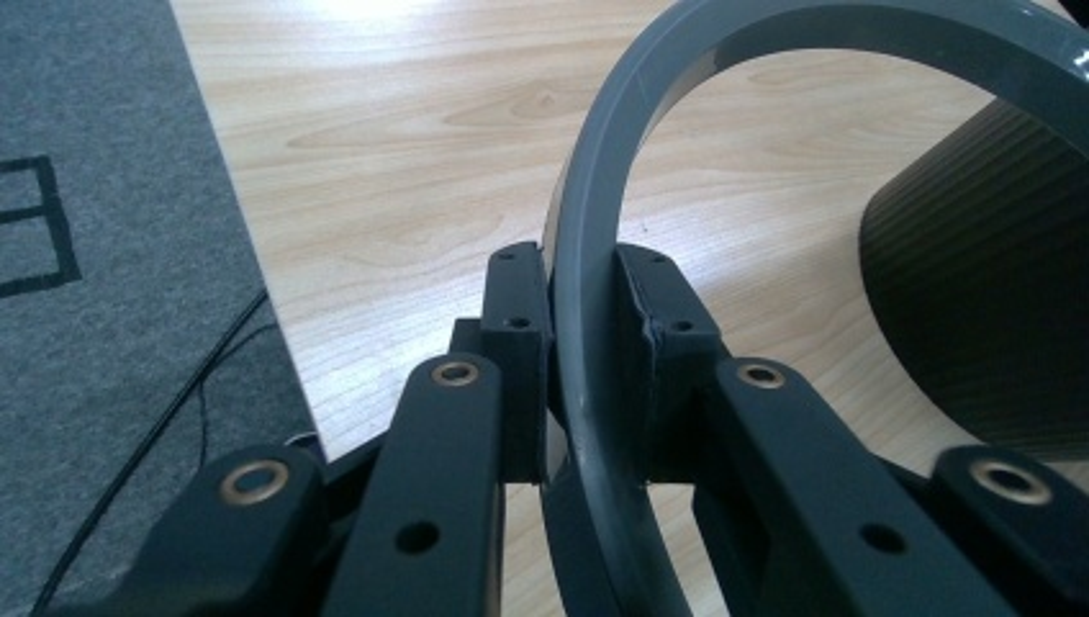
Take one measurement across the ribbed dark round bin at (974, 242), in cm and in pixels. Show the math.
True size ≈ 17.0 cm
Opposite edges: (974, 116), (974, 433)
Apparent size = 433 − 116 = 317 px
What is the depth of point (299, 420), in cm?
78.9
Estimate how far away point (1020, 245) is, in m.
0.250
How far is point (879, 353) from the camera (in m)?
0.313
